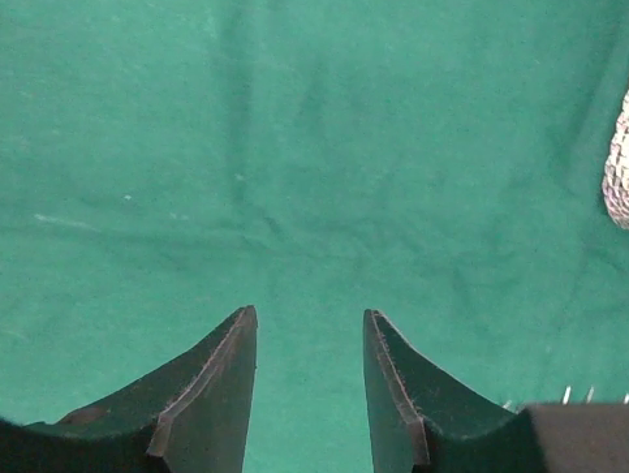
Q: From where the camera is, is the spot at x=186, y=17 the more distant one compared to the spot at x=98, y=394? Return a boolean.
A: false
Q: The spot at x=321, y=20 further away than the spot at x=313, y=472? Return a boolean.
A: false
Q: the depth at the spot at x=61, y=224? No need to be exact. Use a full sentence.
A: From the viewpoint of this photo, the spot at x=61, y=224 is 21 cm away.
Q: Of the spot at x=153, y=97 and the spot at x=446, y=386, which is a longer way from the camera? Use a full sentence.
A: Between the spot at x=153, y=97 and the spot at x=446, y=386, the more distant from the lens is the spot at x=153, y=97.
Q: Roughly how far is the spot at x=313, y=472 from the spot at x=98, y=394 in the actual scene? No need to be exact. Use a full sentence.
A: A string stretched from the spot at x=313, y=472 to the spot at x=98, y=394 would measure 12 cm.
